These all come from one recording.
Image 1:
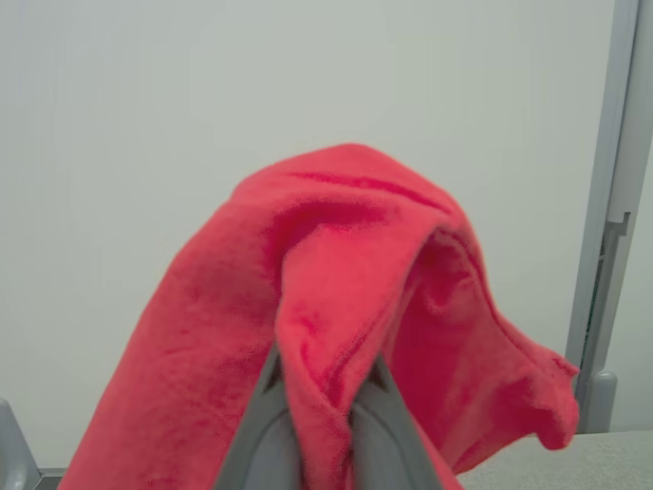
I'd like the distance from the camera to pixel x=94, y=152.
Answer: Roughly 63.4 centimeters from the viewpoint.
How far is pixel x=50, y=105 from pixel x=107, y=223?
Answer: Roughly 16.4 centimeters in a straight line.
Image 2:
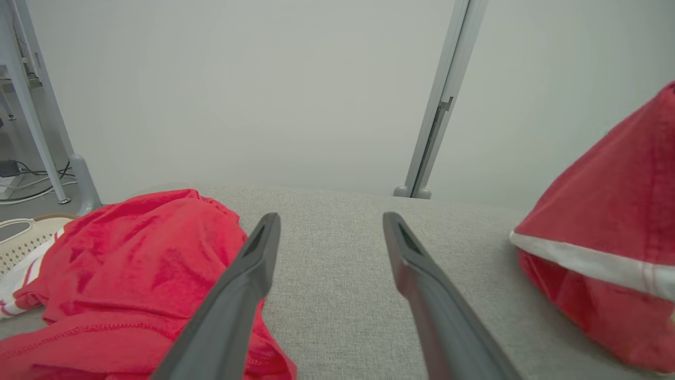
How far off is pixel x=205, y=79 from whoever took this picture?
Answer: The camera is 62.0 centimeters from pixel x=205, y=79.
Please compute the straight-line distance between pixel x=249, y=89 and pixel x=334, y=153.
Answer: About 26.7 centimeters apart.
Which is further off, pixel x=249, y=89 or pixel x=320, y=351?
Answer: Pixel x=249, y=89 sits farther back.
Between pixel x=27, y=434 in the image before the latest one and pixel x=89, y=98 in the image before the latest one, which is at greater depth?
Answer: My answer is pixel x=27, y=434 in the image before the latest one.
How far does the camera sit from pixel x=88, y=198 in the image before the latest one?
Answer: Depth: 65.5 centimeters.
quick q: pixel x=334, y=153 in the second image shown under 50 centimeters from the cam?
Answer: No
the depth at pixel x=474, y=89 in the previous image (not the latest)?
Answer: Depth: 60.0 centimeters.
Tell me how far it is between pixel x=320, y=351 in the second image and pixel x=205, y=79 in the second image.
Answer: About 66.3 centimeters apart.
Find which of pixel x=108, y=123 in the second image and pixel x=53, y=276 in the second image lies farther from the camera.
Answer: My answer is pixel x=108, y=123 in the second image.
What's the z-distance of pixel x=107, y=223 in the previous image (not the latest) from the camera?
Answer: Depth: 66.6 centimeters.
